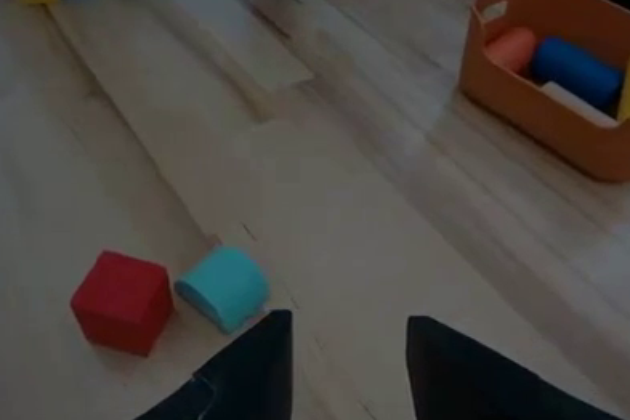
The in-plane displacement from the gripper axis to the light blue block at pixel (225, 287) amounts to 5 cm left and 5 cm down.
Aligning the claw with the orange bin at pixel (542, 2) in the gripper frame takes 16 cm right and 9 cm up.
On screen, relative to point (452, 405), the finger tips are higher.
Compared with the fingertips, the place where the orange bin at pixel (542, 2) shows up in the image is higher.
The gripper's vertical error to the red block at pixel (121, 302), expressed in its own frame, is 4 cm down.
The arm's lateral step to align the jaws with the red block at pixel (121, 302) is 9 cm left.
